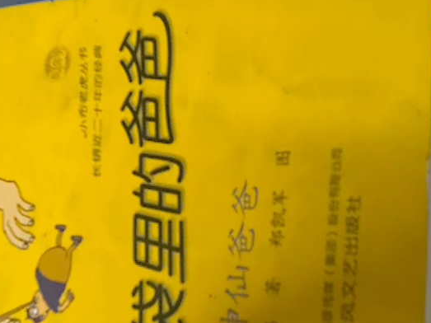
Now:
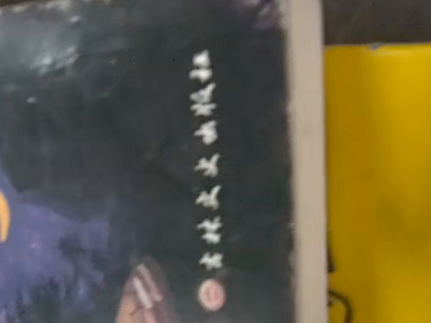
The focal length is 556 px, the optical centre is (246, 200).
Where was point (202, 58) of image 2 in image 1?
moved
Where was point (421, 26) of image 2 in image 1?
out of view
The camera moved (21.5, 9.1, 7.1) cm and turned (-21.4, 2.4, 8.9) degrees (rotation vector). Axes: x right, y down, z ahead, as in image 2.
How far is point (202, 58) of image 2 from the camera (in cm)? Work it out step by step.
Same point in image 1: it moved, so can't triangulate
Depth by eye ≈ 8.6 cm
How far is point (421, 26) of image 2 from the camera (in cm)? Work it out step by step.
Same point in image 1: out of view, so can't triangulate
Depth by eye ≈ 12.6 cm
